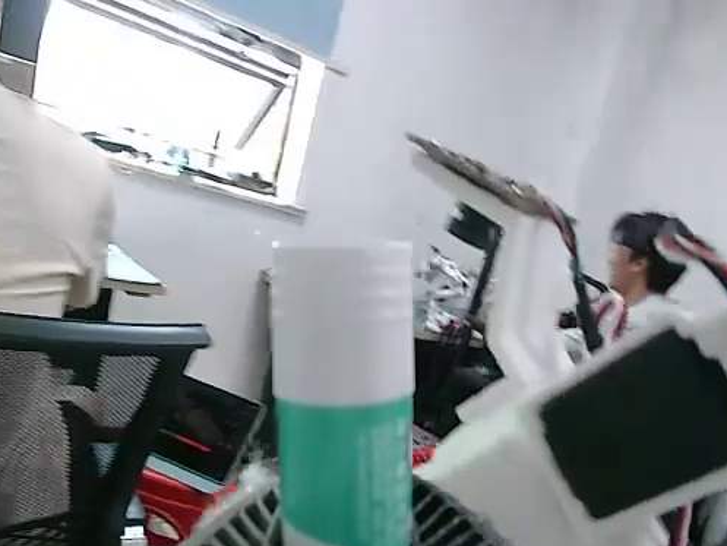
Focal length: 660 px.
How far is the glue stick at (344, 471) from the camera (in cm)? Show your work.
Real size ≈ 2.1 cm
Opposite edges: (280, 471), (410, 471)
Size in pixels = 410 − 280 = 130 px
Distance from the camera = focal length × real size / size in pixels = 660 × 2.1 / 130 = 10.7 cm
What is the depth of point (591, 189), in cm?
266.1
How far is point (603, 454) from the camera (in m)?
0.127
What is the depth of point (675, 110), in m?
2.387
